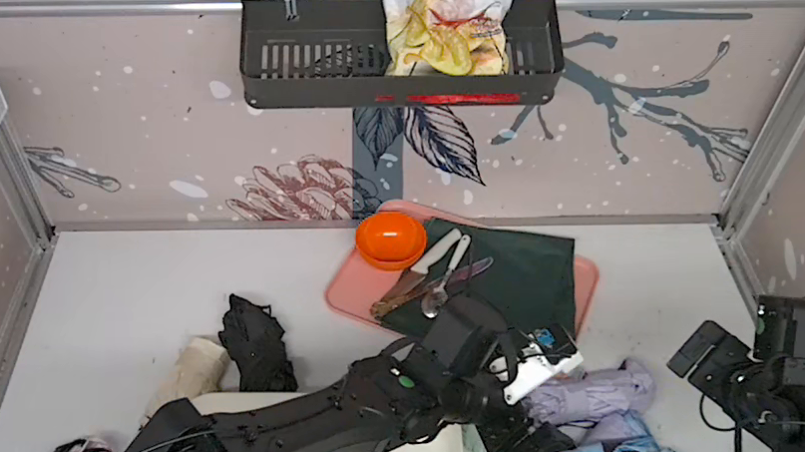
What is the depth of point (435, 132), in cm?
116.5
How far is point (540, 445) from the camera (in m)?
0.751
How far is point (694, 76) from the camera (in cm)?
110.5
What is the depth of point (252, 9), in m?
0.932
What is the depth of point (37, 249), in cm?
127.2
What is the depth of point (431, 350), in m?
0.698
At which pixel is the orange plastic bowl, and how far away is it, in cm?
(385, 239), 115.2 cm
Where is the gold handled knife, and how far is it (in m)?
(416, 273), 1.156 m
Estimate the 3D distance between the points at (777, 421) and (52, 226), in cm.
111.9
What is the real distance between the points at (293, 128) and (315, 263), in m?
0.220
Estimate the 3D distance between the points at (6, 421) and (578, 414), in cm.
78.0
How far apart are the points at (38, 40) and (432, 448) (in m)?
0.778
